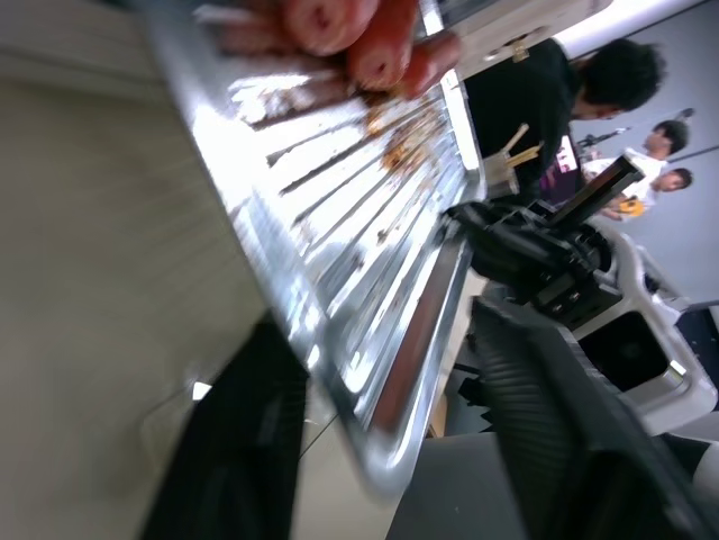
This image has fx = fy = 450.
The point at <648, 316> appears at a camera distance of 19 cm.
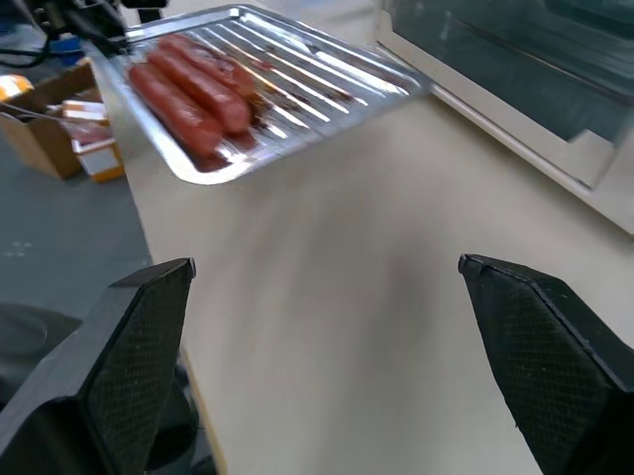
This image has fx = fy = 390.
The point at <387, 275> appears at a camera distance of 22 cm.
